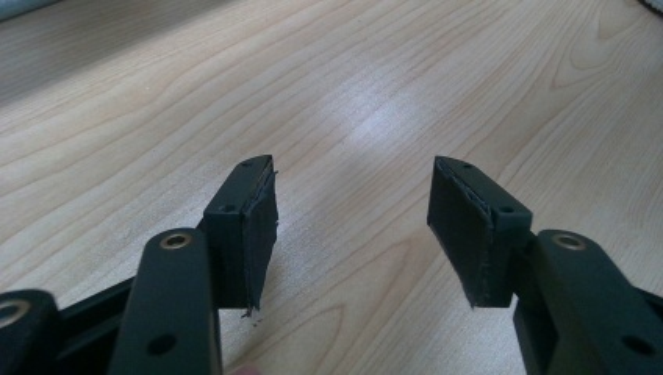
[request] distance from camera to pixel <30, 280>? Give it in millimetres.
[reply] 117
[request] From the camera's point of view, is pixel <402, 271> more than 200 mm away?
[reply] no
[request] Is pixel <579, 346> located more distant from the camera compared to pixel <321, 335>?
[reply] no
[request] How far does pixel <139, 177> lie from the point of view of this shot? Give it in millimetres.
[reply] 138
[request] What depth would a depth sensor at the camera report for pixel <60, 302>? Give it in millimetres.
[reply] 115
